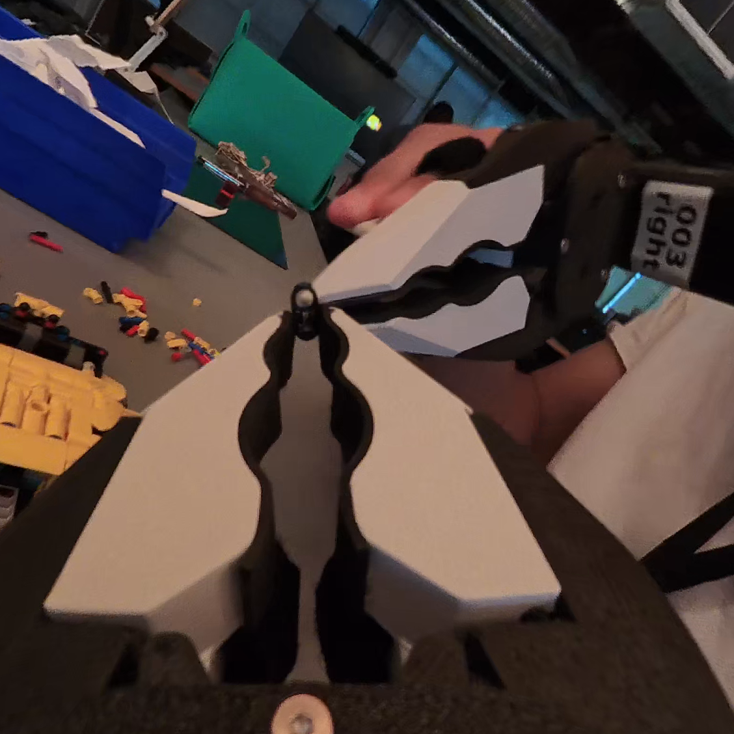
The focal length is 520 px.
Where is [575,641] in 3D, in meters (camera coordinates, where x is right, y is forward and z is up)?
(0.024, 0.064, -0.032)

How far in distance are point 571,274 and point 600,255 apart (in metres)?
0.02

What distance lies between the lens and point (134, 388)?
335 mm

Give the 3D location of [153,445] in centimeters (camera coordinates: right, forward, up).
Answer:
(-3.6, 8.5, -1.3)

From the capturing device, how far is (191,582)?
6.5cm

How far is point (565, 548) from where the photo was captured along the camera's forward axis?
0.07 m

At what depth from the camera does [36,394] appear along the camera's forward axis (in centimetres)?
18.4

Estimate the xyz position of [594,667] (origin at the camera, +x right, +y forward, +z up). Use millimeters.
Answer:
(25, 62, -34)

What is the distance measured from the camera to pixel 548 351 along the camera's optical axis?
12.462ft

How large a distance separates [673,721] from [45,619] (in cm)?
7.0

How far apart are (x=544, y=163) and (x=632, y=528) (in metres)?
0.25

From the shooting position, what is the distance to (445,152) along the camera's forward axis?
7.65 inches

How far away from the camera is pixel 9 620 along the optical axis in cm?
5.8

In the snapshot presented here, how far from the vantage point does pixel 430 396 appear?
0.10 metres

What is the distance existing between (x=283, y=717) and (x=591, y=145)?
217mm

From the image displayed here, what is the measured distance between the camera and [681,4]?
10.694 feet
